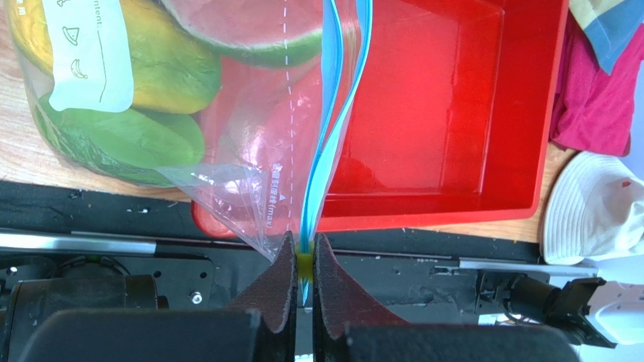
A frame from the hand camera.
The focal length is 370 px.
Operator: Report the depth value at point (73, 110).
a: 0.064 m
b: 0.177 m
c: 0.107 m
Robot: b: 0.177 m
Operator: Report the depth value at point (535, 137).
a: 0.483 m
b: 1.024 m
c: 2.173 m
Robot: a: 0.483 m
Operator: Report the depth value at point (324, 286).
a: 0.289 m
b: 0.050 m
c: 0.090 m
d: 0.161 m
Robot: c: 0.090 m
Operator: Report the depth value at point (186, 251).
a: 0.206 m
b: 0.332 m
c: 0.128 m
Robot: b: 0.332 m
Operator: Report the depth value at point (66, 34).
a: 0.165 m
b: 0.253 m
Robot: a: 0.165 m
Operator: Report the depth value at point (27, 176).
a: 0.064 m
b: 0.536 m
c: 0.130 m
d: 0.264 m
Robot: d: 0.264 m
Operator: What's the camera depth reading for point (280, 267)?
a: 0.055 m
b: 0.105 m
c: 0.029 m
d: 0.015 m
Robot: b: 0.105 m
